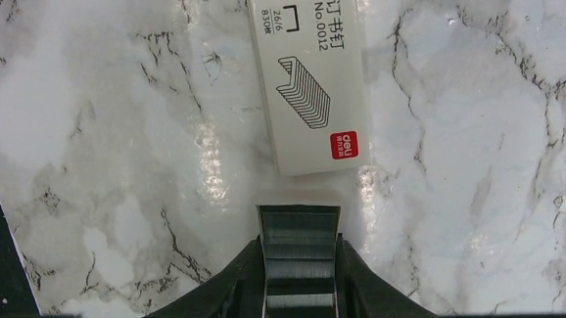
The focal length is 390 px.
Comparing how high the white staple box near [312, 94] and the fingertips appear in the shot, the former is higher.
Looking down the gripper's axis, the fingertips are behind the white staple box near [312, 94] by 18 mm.
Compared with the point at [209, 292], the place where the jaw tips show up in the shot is higher.
